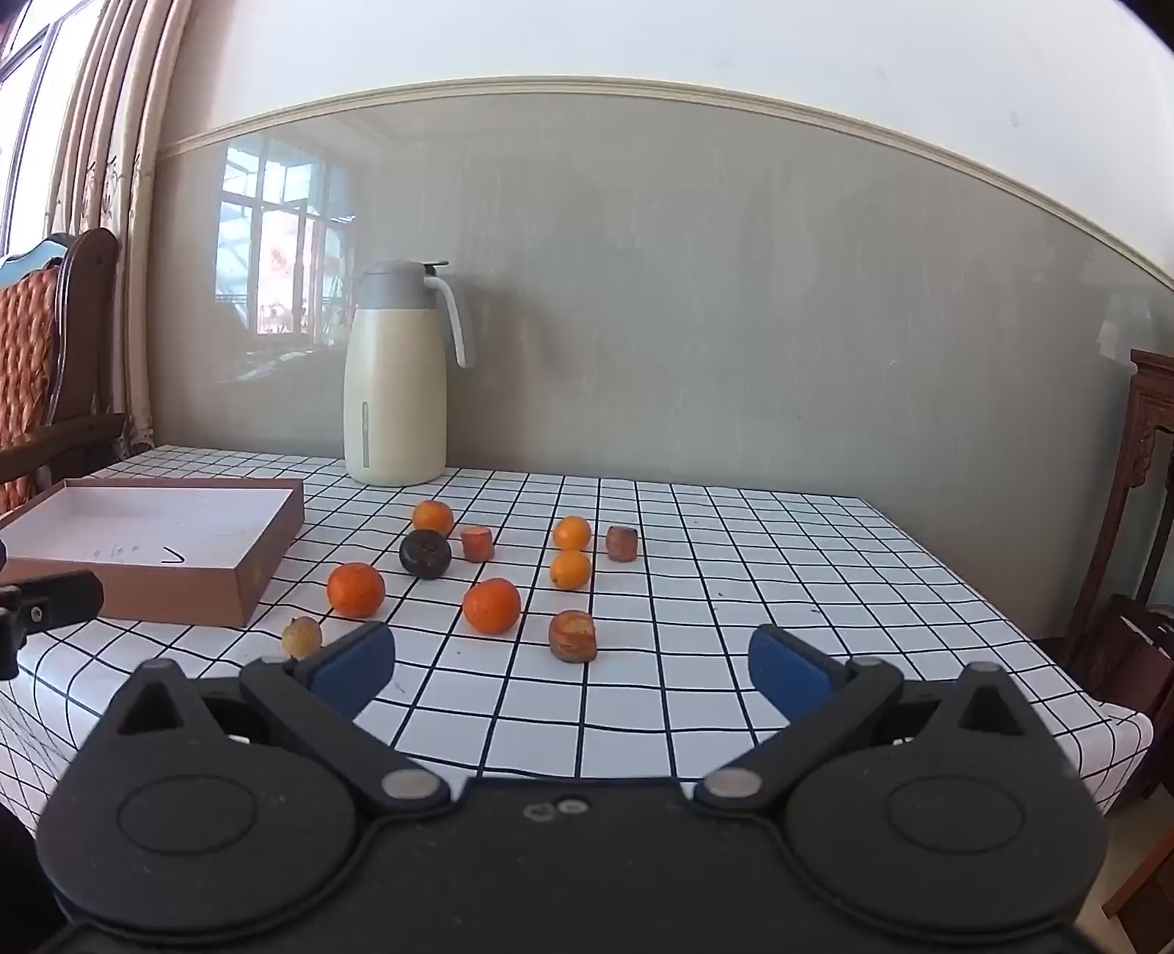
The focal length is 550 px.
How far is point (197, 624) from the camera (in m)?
0.319
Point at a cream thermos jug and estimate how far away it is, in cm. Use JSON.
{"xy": [393, 382], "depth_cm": 60.4}
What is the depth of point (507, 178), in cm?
64.9
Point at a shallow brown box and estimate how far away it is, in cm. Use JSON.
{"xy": [177, 551], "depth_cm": 41.4}
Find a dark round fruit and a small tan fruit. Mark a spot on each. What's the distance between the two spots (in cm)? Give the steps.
Dark round fruit: at (425, 555), depth ~ 42.5 cm
Small tan fruit: at (572, 630), depth ~ 33.4 cm
Difference in the image plane ~ 12.3 cm
Depth difference = 42.5 - 33.4 = 9.1 cm
Total distance = sqrt(difference in the image plane**2 + depth difference**2) = sqrt(12.3**2 + 9.1**2) = 15.3 cm
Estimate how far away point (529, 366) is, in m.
0.725
